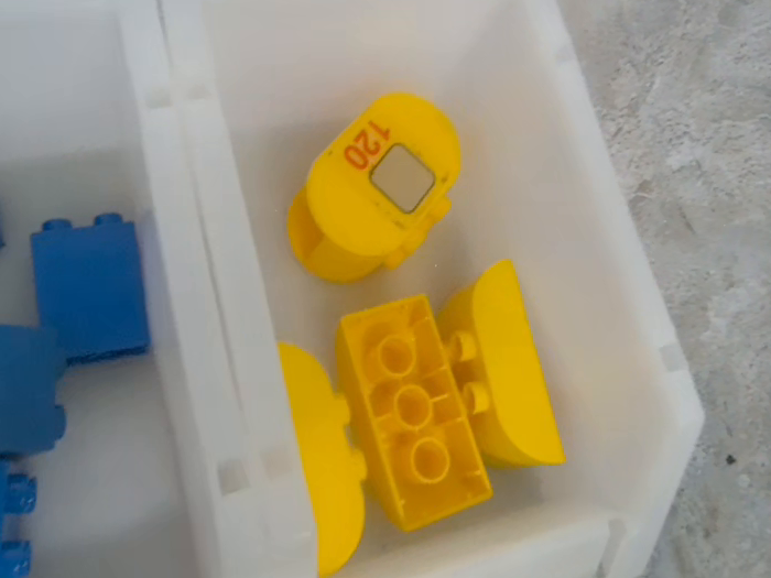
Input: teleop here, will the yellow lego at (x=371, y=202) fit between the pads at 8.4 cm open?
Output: Yep
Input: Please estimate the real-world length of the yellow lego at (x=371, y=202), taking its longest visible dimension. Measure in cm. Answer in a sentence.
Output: I'd put the yellow lego at (x=371, y=202) at 6.9 cm.
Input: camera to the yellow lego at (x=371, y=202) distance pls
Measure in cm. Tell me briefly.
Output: 24.6 cm from the camera.
